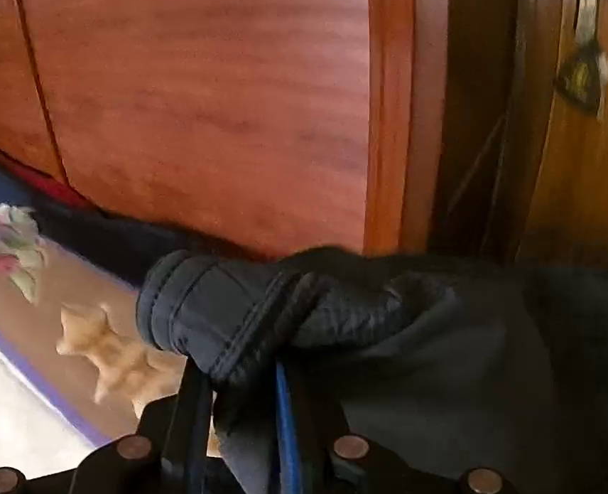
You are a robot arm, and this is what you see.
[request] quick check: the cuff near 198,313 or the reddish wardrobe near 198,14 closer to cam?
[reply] The cuff is closest.
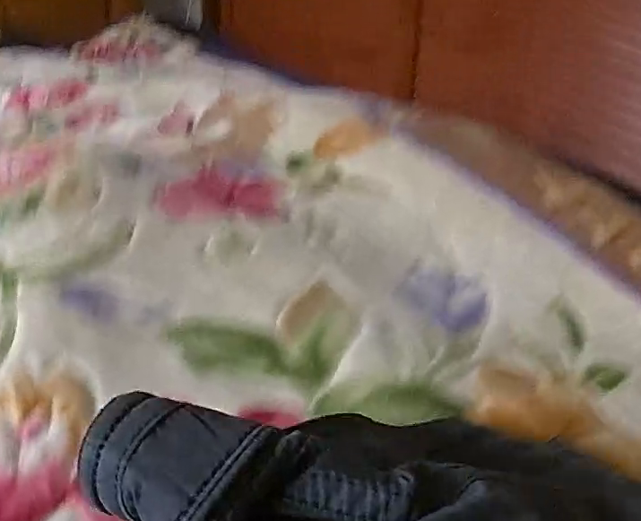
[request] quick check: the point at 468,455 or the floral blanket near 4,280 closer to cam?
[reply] The point at 468,455 is closest.
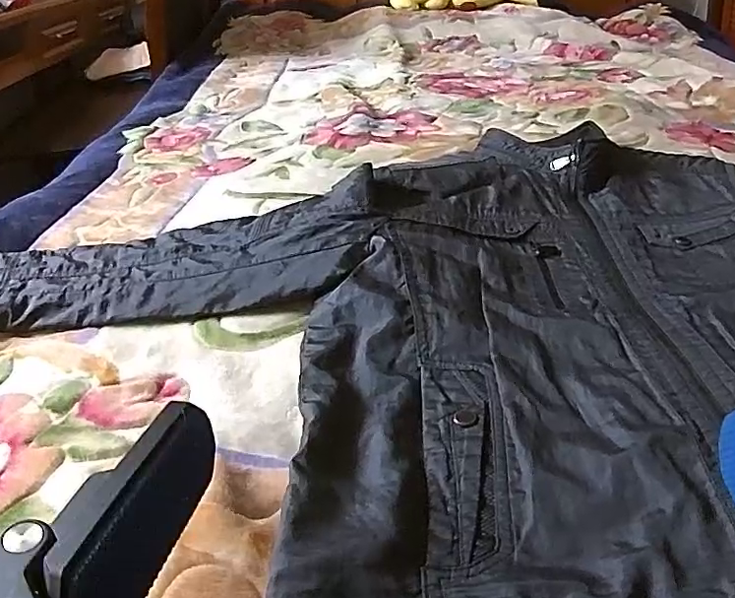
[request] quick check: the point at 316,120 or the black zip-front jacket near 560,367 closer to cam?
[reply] The black zip-front jacket near 560,367 is closest.
